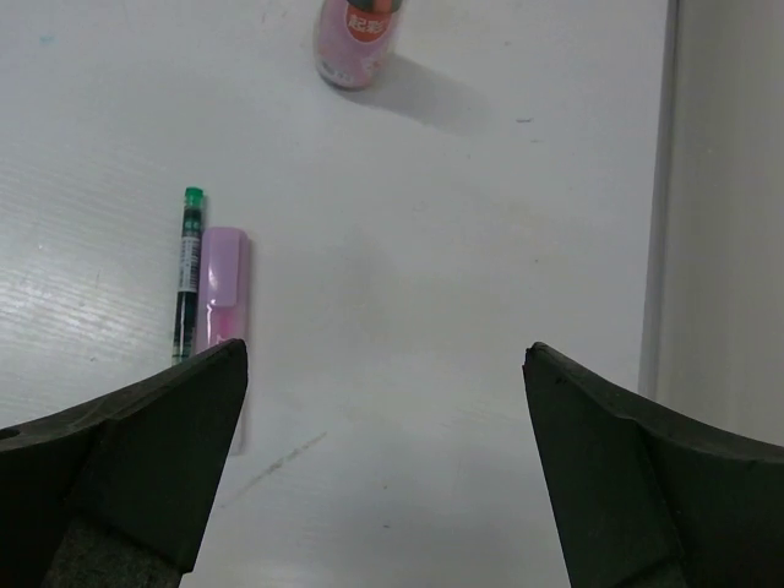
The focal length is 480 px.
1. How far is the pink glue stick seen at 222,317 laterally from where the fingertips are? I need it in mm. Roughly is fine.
89 millimeters left.
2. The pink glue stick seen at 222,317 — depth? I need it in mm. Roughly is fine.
250 millimeters.
